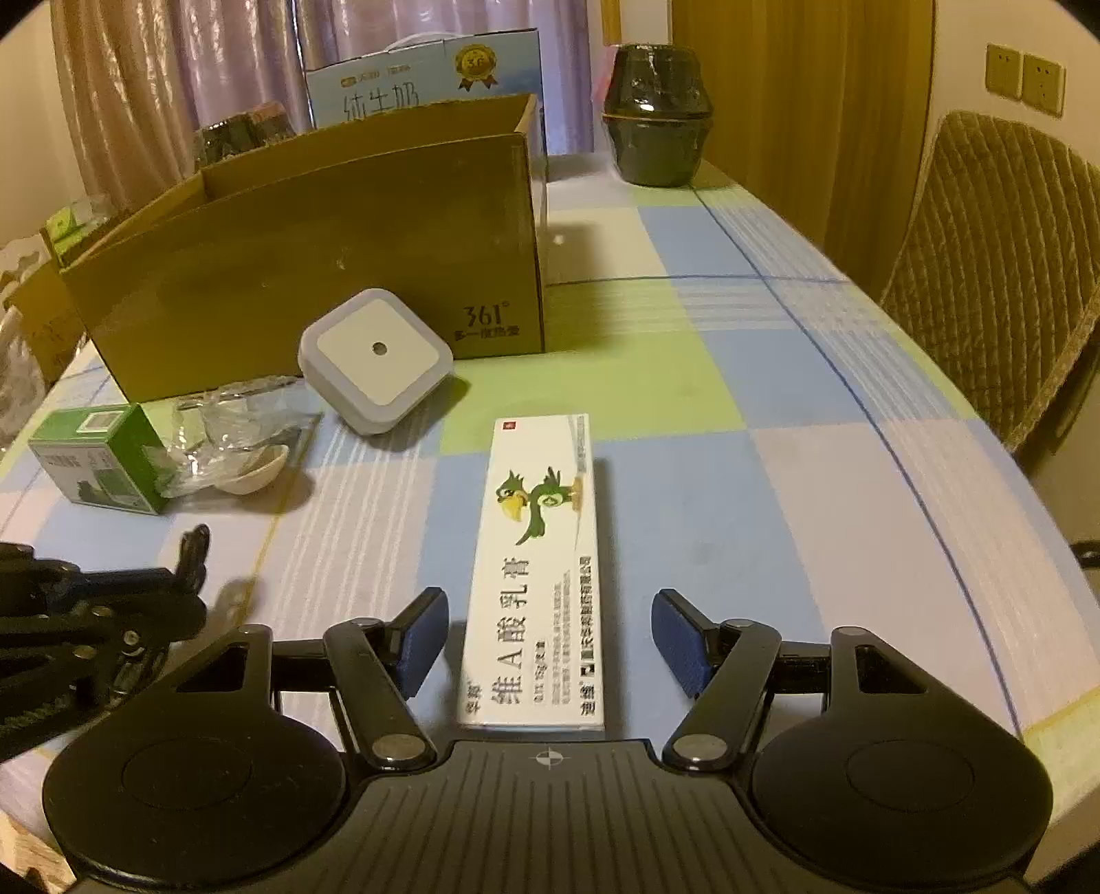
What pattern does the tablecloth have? It has a checked plaid pattern with lines running across it.
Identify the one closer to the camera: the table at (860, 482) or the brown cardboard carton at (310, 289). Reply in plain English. Comparing the table at (860, 482) with the brown cardboard carton at (310, 289), the nearer to the camera is the table.
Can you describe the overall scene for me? A dark robotic gripper reaches over a table indoors, with a slim white box between its fingers. Around it on the table are an open cardboard box, a small green and white box, a rounded square white device and other items. Curtains, a wooden panel and a chair are visible in the background.
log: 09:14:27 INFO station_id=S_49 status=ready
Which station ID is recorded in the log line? The station ID recorded is S_49.
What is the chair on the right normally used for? Sitting on
